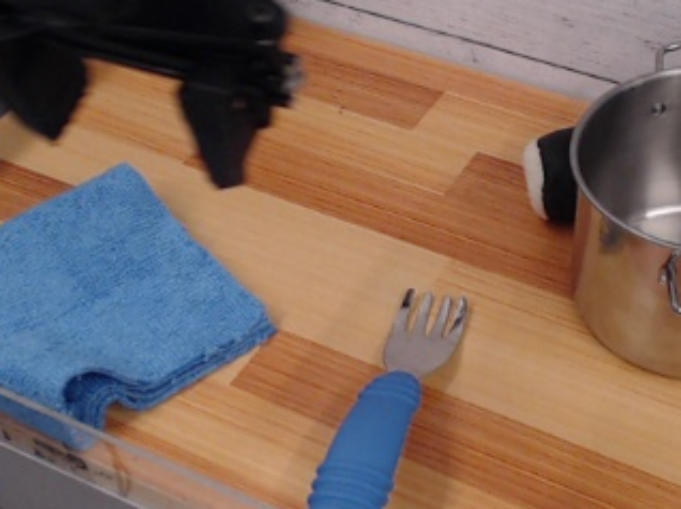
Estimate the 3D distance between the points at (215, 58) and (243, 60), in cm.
0.7
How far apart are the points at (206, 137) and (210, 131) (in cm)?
0.5
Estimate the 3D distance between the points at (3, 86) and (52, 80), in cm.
1.8
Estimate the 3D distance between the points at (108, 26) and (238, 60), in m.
0.031
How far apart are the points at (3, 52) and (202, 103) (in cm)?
5.9
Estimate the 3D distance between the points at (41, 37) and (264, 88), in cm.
6.3
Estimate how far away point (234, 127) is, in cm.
32.5
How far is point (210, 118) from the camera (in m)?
0.323
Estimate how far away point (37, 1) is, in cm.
30.6
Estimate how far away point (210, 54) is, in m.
0.314
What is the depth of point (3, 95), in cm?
35.2
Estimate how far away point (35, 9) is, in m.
0.309
